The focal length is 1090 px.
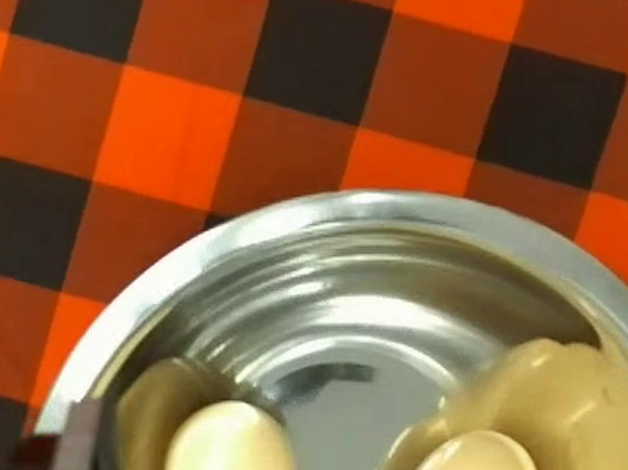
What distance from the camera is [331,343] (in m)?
0.371

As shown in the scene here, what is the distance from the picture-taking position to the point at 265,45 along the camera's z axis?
0.370 metres

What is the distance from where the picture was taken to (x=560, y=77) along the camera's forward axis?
37.8 centimetres

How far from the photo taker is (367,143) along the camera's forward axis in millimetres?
374

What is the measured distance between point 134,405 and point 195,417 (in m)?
0.024

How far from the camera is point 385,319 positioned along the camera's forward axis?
0.368 m

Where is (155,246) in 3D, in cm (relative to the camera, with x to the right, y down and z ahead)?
(-5.4, 0.4, 36.9)

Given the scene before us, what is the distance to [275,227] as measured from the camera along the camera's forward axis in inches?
11.79

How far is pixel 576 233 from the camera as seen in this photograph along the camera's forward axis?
1.247 feet

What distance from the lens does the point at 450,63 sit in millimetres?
375

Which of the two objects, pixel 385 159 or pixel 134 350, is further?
pixel 385 159

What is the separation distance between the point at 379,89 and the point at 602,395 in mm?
123

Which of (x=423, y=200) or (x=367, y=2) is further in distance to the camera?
(x=367, y=2)

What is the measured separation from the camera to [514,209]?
37.8cm

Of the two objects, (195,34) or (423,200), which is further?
(195,34)

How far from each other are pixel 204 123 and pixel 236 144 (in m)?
0.013

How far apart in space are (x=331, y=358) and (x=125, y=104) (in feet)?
0.364

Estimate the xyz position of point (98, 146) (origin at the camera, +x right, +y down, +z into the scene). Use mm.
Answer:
(-73, -30, 366)

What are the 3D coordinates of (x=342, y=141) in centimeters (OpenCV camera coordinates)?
(0.9, -3.1, 37.3)

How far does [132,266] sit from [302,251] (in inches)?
3.09

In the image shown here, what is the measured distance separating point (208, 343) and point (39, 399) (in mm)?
64
